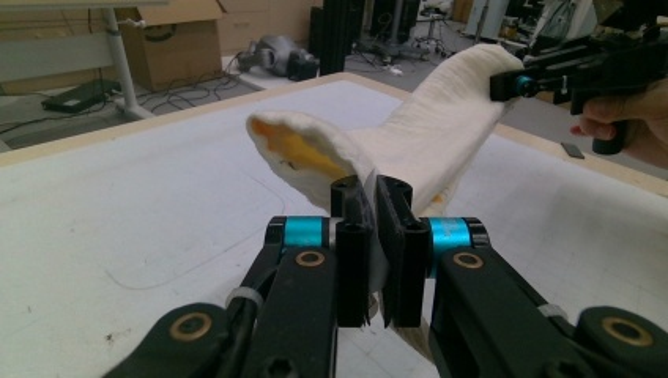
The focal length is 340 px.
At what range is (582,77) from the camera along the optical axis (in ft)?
0.901

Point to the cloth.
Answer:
(426, 145)

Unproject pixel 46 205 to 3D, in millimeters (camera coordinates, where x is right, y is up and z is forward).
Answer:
(-239, -15, 282)

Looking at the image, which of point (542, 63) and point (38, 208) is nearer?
point (38, 208)

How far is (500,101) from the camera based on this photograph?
0.302 meters

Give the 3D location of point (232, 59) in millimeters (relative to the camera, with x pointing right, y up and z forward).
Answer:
(-783, 1005, 2655)

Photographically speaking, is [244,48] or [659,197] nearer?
[659,197]

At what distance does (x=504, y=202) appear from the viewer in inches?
13.65

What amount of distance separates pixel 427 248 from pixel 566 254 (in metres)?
0.284

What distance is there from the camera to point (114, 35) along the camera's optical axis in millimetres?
1582

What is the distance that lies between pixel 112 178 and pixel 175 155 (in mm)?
65

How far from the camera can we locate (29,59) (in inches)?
56.13

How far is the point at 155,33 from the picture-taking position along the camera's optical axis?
2.040 meters

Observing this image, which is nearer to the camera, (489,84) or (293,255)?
(293,255)

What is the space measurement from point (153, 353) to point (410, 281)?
5.4 centimetres

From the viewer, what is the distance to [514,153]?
1.458 feet

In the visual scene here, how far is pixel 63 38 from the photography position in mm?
1482

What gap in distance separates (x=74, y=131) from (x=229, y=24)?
4.648 feet
